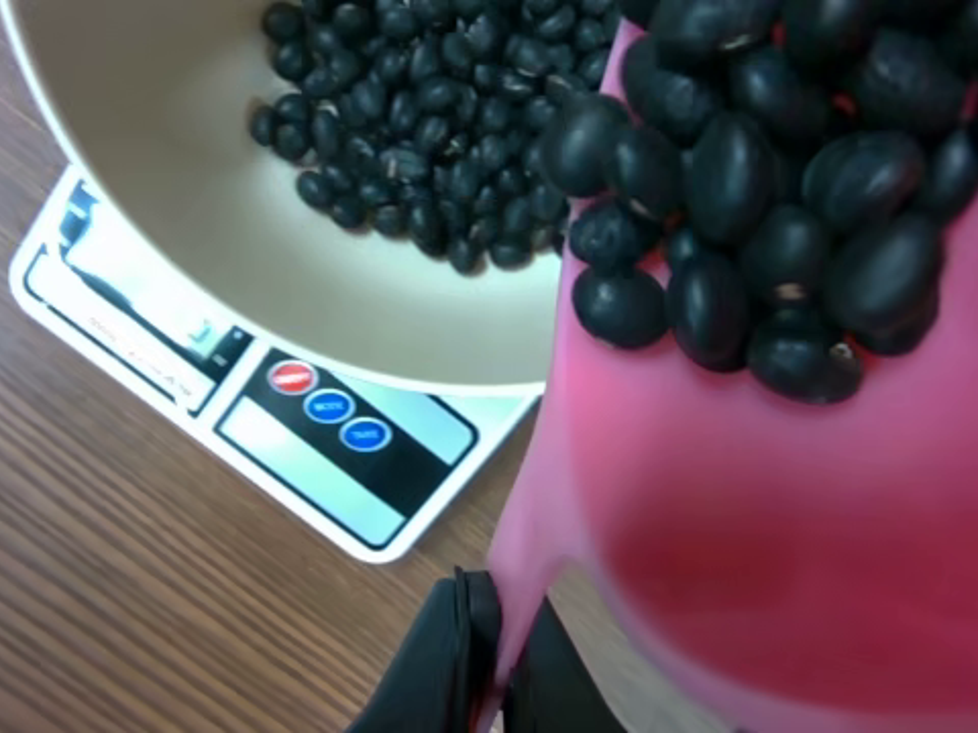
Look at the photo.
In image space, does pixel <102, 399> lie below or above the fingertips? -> above
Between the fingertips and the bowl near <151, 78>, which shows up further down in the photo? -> the fingertips
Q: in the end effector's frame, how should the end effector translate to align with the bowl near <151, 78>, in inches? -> 2.9 to the left and 2.7 up
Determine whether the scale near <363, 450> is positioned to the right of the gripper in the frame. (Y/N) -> N
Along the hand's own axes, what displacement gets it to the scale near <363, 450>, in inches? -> 1.6 to the left, 1.6 down and 4.2 forward
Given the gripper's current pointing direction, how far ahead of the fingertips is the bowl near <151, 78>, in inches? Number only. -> 3.2
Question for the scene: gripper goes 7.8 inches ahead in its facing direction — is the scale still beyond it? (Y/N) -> N
